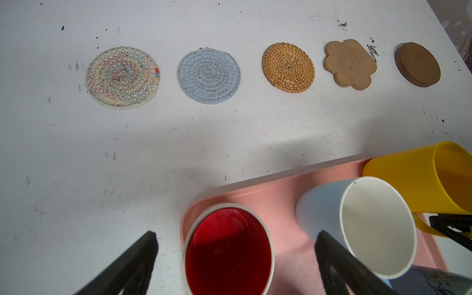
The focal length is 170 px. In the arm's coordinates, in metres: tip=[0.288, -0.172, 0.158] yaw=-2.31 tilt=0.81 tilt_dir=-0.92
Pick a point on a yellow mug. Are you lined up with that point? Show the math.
Yellow mug: at (428, 172)
Where the gripper would land, going straight down: (216, 218)
Gap right in the picture ≈ 0.249 m
Gap up in the picture ≈ 0.050 m
Picture right, in the arm's axes = (cos(yaw), sin(yaw)) = (cos(-2.31), sin(-2.31)) = (-0.674, -0.739)
Picture up, in the arm's axes = (-sin(yaw), cos(yaw)) = (0.739, -0.674)
Move = gap right · picture right + gap up · picture up = 0.249 · (-0.674, -0.739) + 0.050 · (0.739, -0.674) = (-0.131, -0.218) m
New position = tip + move = (0.288, -0.172) + (-0.131, -0.218) = (0.157, -0.390) m
Length of the move = √((-0.131)² + (-0.218)²) = 0.254 m
Lined up (within 0.02 m)? 0.254 ≥ 0.02, so no
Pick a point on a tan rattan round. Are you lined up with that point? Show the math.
Tan rattan round: at (287, 65)
Where the gripper would land, going straight down: (216, 218)
Gap right in the picture ≈ 0.130 m
Gap up in the picture ≈ 0.258 m
Picture right, in the arm's axes = (cos(yaw), sin(yaw)) = (cos(-2.31), sin(-2.31)) = (-0.674, -0.739)
Picture up, in the arm's axes = (-sin(yaw), cos(yaw)) = (0.739, -0.674)
Move = gap right · picture right + gap up · picture up = 0.130 · (-0.674, -0.739) + 0.258 · (0.739, -0.674) = (0.103, -0.270) m
New position = tip + move = (0.288, -0.172) + (0.103, -0.270) = (0.391, -0.442) m
Length of the move = √(0.103² + (-0.270)²) = 0.289 m
Lined up (within 0.02 m)? 0.289 ≥ 0.02, so no
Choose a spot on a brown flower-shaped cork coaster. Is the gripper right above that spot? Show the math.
Brown flower-shaped cork coaster: at (349, 63)
Where the gripper would land, going straight down: (216, 218)
Gap right in the picture ≈ 0.274 m
Gap up in the picture ≈ 0.283 m
Picture right, in the arm's axes = (cos(yaw), sin(yaw)) = (cos(-2.31), sin(-2.31)) = (-0.674, -0.739)
Picture up, in the arm's axes = (-sin(yaw), cos(yaw)) = (0.739, -0.674)
Move = gap right · picture right + gap up · picture up = 0.274 · (-0.674, -0.739) + 0.283 · (0.739, -0.674) = (0.024, -0.393) m
New position = tip + move = (0.288, -0.172) + (0.024, -0.393) = (0.312, -0.565) m
Length of the move = √(0.024² + (-0.393)²) = 0.394 m
Lined up (within 0.02 m)? 0.394 ≥ 0.02, so no
